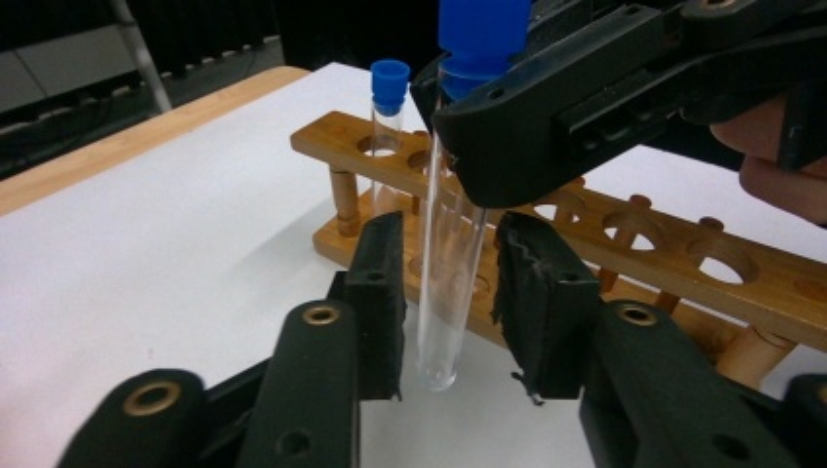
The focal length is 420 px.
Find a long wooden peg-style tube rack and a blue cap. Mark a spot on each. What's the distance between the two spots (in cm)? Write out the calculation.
Long wooden peg-style tube rack: pixel (619, 231), depth ≈ 17.3 cm
Blue cap: pixel (389, 71), depth ≈ 18.1 cm
Offset across the image ≈ 11.7 cm
Depth offset = 18.1 - 17.3 = 0.8 cm
Total distance = sqrt(offset across the image^2 + depth offset^2) = sqrt(11.7^2 + 0.8^2) = 11.7 cm
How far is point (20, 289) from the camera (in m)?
0.254
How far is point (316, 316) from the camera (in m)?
0.071
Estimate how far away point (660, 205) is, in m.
0.313
